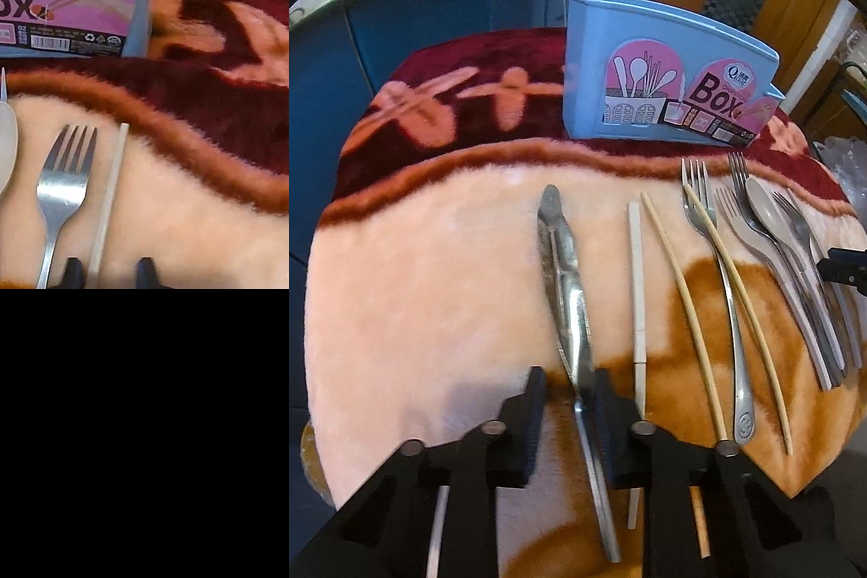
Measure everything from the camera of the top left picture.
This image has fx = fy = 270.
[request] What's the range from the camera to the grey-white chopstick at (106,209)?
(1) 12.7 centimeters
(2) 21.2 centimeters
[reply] 1
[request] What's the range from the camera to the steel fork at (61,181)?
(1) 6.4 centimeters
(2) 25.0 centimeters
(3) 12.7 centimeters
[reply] 3
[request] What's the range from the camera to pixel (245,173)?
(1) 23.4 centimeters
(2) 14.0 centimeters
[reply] 2
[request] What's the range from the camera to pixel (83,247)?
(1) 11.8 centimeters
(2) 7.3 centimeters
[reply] 1
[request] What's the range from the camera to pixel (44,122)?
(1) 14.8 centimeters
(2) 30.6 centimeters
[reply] 1
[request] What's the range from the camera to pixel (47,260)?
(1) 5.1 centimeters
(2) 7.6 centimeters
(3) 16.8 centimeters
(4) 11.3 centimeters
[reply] 4
